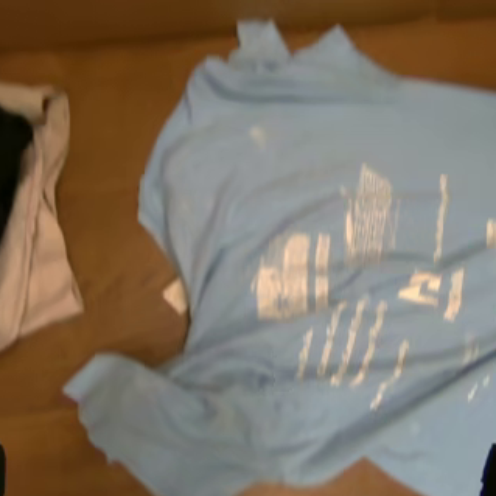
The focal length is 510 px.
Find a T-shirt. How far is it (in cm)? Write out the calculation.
Pixel: (453, 248)
Edge pixels: (400, 480), (413, 79)
Size in the image = sqrt((413 - 400)^2 + (480 - 79)^2) = 401 px
True size: about 42.3 cm
Distance from the camera = focal length * true size / size in the image = 510 * 42.3 / 401 = 53.8 cm
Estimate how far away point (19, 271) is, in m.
0.460
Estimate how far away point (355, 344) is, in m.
0.497
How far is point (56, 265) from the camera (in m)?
0.467
